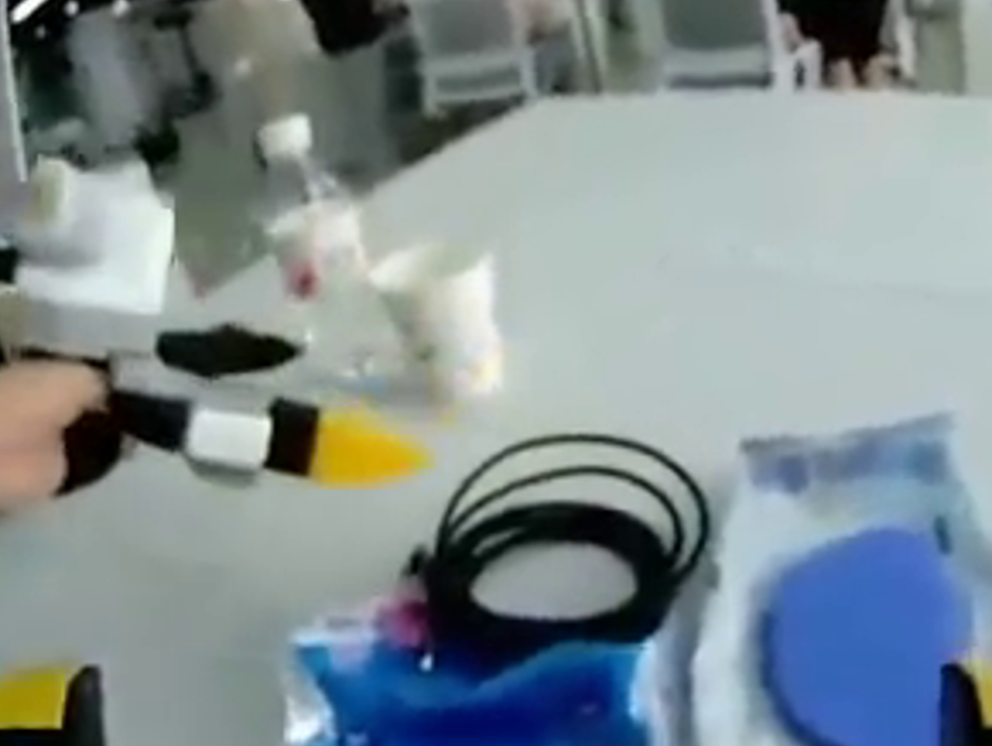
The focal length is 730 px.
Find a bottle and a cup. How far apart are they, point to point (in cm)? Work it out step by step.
Bottle: at (309, 217), depth: about 42.7 cm
Cup: at (439, 289), depth: about 39.1 cm
Offset in the image plane: about 9.8 cm
Depth offset = 42.7 - 39.1 = 3.6 cm
Distance = sqrt(offset in the image plane^2 + depth offset^2) = sqrt(9.8^2 + 3.6^2) = 10.4 cm
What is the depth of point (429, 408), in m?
0.43
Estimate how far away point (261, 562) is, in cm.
33.9
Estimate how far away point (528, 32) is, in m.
2.93
